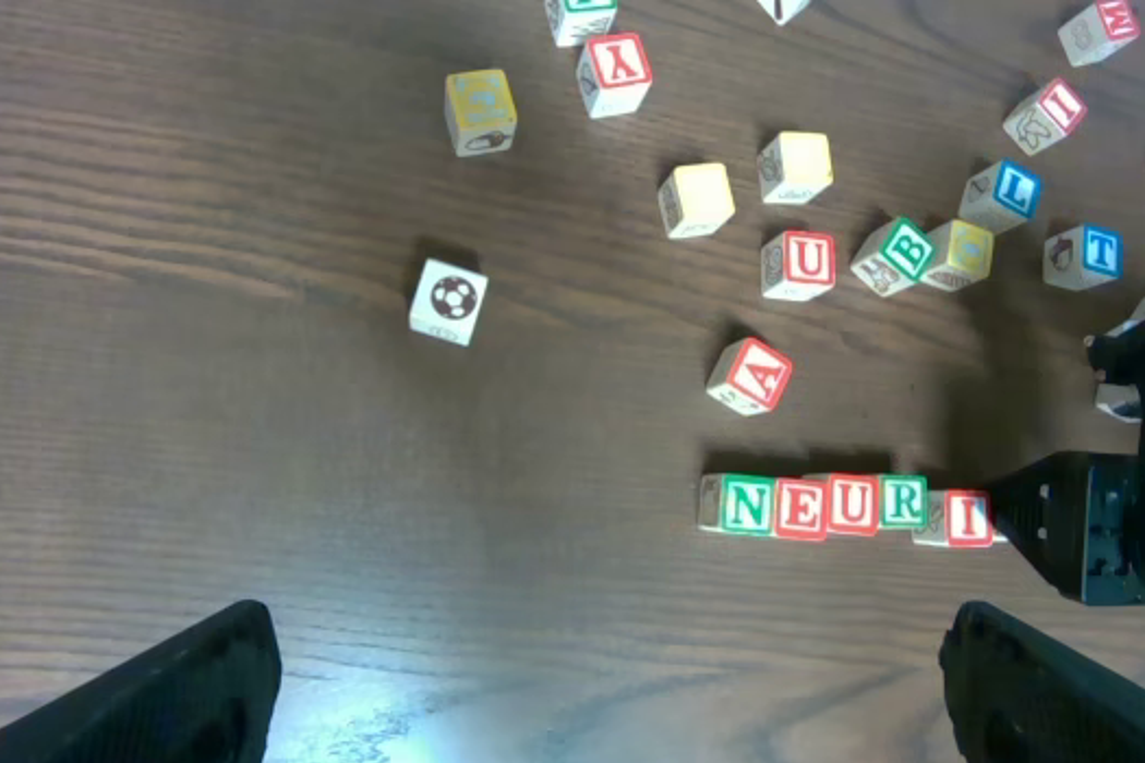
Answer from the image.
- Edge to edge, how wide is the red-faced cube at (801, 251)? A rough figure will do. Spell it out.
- four centimetres
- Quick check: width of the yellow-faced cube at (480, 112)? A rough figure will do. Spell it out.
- three centimetres
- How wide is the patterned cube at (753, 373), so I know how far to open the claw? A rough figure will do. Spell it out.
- four centimetres
